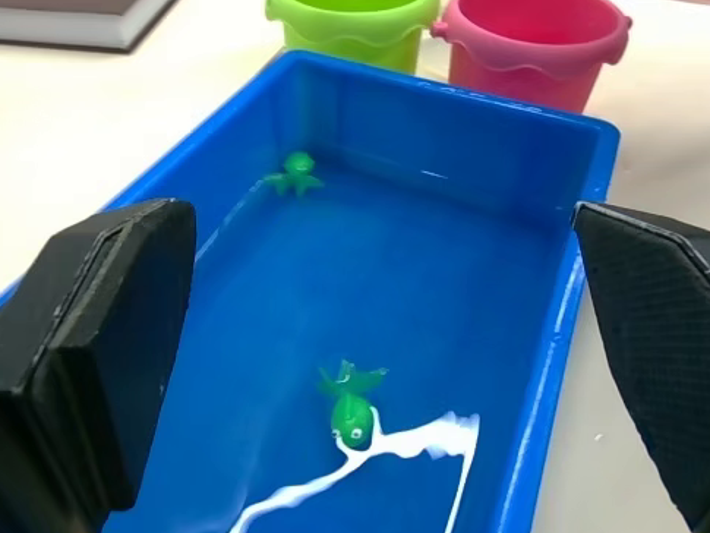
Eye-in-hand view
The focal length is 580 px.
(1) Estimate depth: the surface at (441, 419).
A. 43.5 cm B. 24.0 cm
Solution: B.
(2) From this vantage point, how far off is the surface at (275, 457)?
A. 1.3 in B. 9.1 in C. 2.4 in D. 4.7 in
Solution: B.
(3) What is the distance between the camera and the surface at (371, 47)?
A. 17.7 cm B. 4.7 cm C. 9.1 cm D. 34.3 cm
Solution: D.
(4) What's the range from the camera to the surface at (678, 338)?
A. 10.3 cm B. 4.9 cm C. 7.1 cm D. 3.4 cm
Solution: C.
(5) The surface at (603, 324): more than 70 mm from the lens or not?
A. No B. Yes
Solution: B.
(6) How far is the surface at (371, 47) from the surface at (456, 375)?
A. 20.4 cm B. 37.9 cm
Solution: A.
